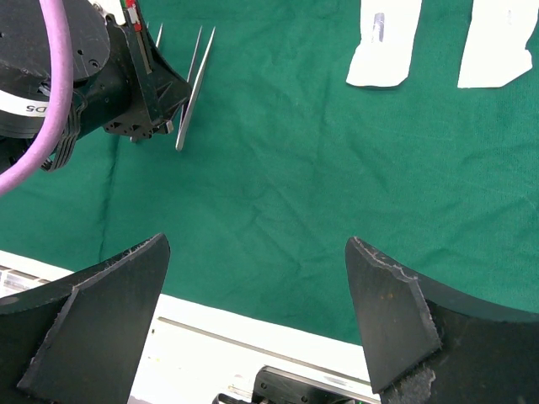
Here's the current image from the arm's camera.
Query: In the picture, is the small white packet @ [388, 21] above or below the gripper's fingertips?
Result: above
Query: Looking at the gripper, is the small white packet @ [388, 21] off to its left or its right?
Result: right
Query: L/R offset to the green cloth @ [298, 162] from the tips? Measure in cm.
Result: 3.3 to the right
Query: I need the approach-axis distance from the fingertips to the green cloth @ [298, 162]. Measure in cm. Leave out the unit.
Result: 15.3
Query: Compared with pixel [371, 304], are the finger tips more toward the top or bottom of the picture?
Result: top
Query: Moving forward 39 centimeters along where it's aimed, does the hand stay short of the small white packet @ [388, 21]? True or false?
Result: false
